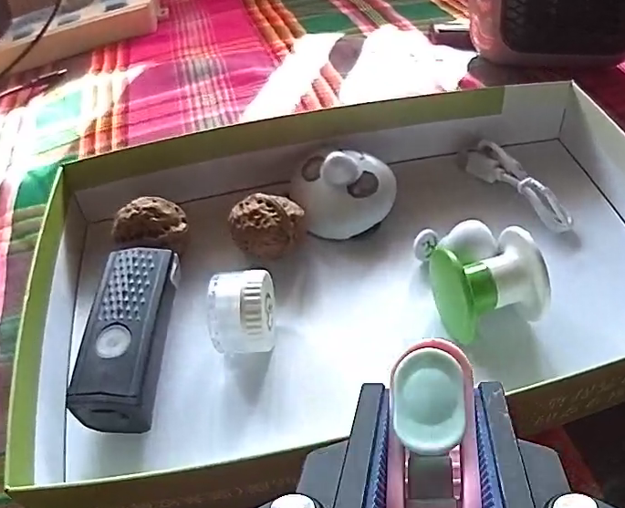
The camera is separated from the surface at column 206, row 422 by 17.6 centimeters.
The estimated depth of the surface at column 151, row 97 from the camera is 32.9 centimeters.
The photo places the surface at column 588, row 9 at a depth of 28.1 centimeters.
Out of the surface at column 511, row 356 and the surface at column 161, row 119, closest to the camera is the surface at column 511, row 356.
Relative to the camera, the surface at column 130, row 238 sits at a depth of 20.8 centimeters.
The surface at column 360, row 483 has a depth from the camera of 8.7 centimeters.
